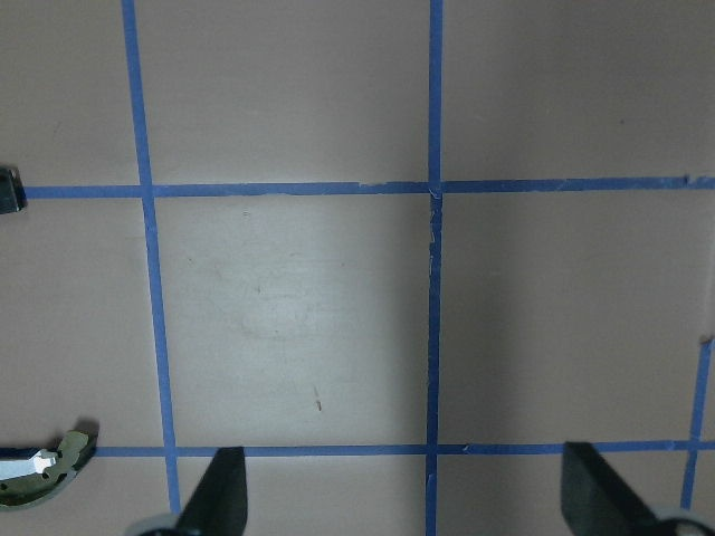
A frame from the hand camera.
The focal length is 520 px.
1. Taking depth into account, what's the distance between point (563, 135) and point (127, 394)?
Somewhere around 44.0 centimetres.
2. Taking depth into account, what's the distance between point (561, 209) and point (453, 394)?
Somewhere around 18.7 centimetres.
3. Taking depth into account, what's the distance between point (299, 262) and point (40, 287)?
Somewhere around 22.7 centimetres.
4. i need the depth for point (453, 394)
Point (453, 394) sits about 46.8 centimetres away.
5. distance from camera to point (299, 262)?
It's about 44.4 centimetres away.
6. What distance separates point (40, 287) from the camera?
I'd estimate 44.9 centimetres.
